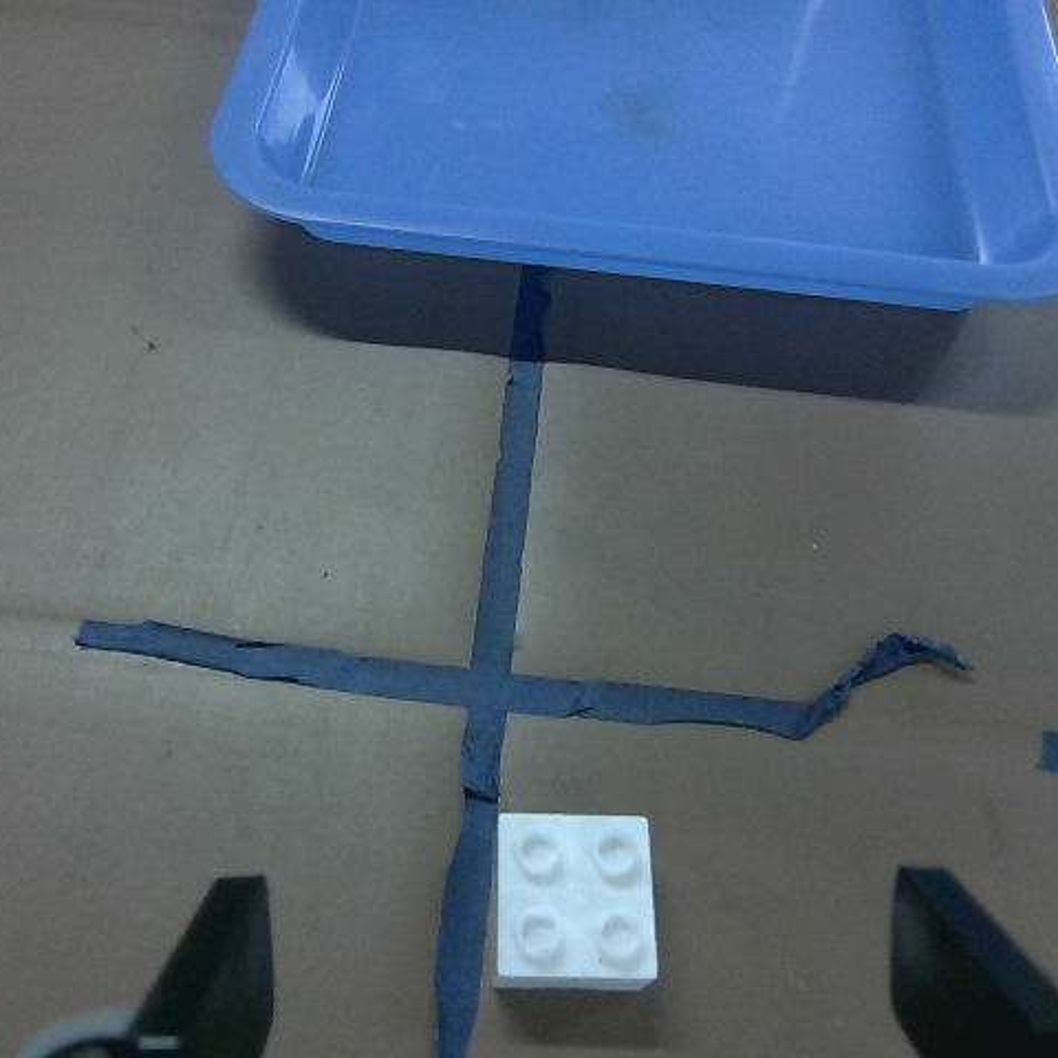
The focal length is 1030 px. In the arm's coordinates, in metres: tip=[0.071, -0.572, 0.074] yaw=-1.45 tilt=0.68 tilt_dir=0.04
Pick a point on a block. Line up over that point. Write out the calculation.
Block: at (578, 904)
Spot straight below the gripper: (548, 956)
Offset right in the picture ≈ 0.006 m
Offset up in the picture ≈ 0.010 m
Picture right, in the arm's axes = (cos(yaw), sin(yaw)) = (cos(-1.45), sin(-1.45)) = (0.121, -0.993)
Picture up, in the arm's axes = (-sin(yaw), cos(yaw)) = (0.993, 0.121)
Move = offset right · picture right + offset up · picture up = 0.006 · (0.121, -0.993) + 0.010 · (0.993, 0.121) = (0.011, -0.005) m
New position = tip + move = (0.071, -0.572) + (0.011, -0.005) = (0.082, -0.577) m
Length of the move = √(0.011² + (-0.005)²) = 0.012 m
Lined up before the move (within 0.02 m)? 0.012 < 0.02, so yes
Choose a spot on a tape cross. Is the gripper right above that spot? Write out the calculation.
Tape cross: at (492, 695)
Spot straight below the gripper: (548, 956)
Offset right in the picture ≈ -0.009 m
Offset up in the picture ≈ 0.064 m
Picture right, in the arm's axes = (cos(yaw), sin(yaw)) = (cos(-1.45), sin(-1.45)) = (0.121, -0.993)
Picture up, in the arm's axes = (-sin(yaw), cos(yaw)) = (0.993, 0.121)
Move = offset right · picture right + offset up · picture up = -0.009 · (0.121, -0.993) + 0.064 · (0.993, 0.121) = (0.062, 0.017) m
New position = tip + move = (0.071, -0.572) + (0.062, 0.017) = (0.133, -0.555) m
Length of the move = √(0.062² + 0.017²) = 0.064 m
Lined up (within 0.02 m)? 0.064 ≥ 0.02, so no
